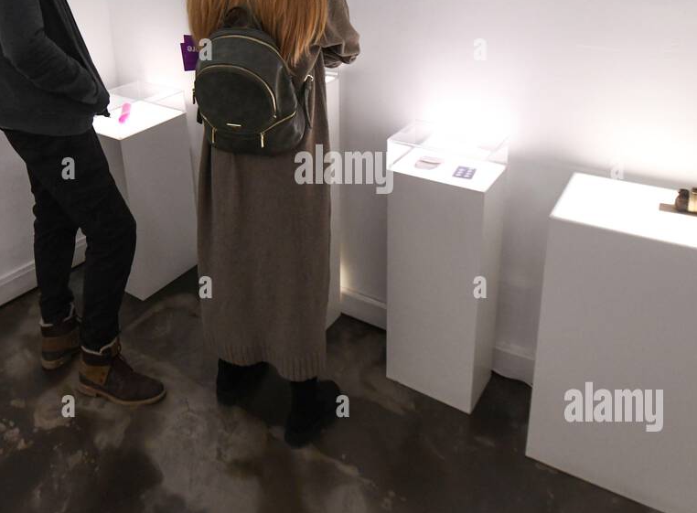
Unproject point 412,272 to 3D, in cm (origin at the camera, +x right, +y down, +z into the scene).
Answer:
(23, 5, 222)

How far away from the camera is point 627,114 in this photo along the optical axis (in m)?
1.93

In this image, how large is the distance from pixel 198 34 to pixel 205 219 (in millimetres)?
583

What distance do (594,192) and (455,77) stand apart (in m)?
0.63

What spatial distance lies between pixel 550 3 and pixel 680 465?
4.75ft

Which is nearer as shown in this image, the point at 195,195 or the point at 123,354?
the point at 123,354

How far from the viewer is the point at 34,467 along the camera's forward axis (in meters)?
2.11

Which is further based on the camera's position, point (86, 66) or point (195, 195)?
point (195, 195)

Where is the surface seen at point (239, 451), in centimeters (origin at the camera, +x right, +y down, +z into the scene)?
(-37, 66, 216)

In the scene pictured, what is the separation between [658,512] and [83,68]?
2271 millimetres

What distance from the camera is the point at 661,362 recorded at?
1.79 meters

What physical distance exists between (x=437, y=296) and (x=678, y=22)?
1.13 metres

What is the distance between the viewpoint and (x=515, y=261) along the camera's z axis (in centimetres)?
233

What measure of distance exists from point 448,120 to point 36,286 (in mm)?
2192

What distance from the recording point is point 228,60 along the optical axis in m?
1.56

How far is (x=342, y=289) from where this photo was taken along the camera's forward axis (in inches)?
112

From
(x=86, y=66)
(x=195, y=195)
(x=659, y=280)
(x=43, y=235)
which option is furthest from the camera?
(x=195, y=195)

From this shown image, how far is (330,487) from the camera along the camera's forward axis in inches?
79.9

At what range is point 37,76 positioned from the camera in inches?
71.4

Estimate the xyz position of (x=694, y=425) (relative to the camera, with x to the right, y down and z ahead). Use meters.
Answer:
(0.98, 0.47, 1.81)

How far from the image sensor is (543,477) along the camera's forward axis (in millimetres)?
2074

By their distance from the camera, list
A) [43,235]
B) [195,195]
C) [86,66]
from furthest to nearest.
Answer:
[195,195]
[43,235]
[86,66]
